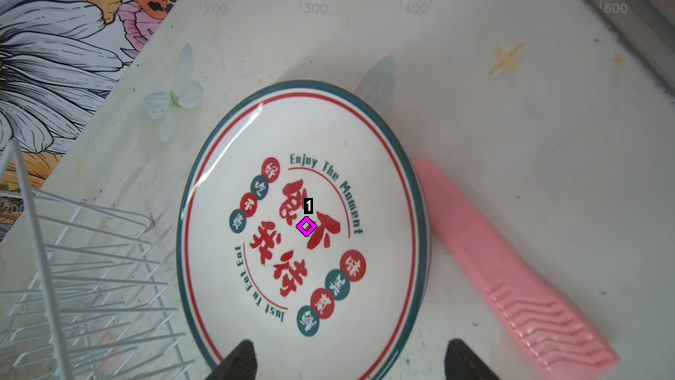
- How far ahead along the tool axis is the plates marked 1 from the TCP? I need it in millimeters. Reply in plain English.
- Around 93 mm forward.
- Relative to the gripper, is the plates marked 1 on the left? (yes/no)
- yes
